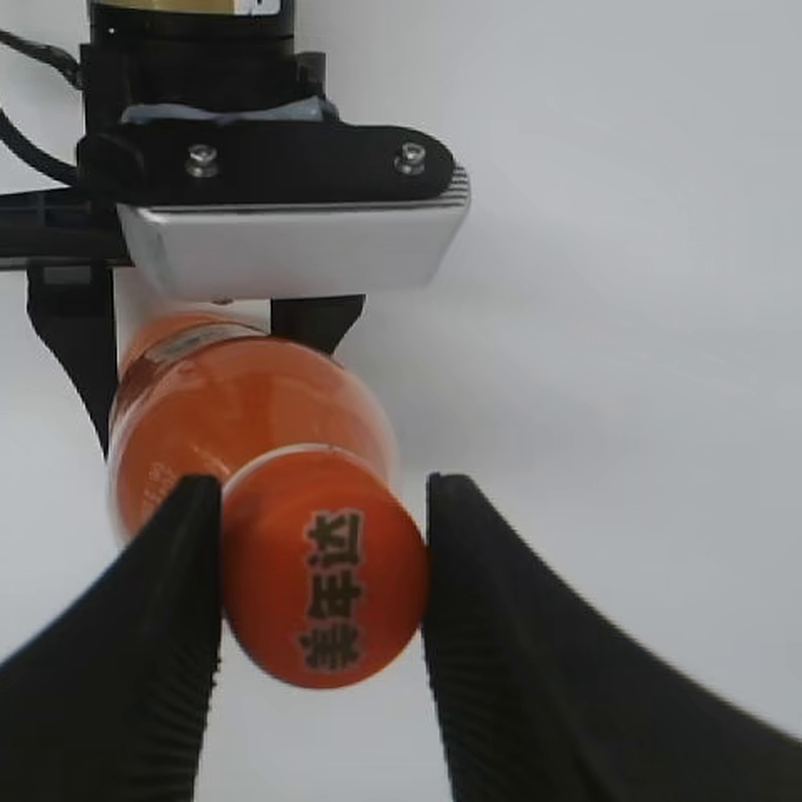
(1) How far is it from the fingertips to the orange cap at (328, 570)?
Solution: 1.4 centimeters.
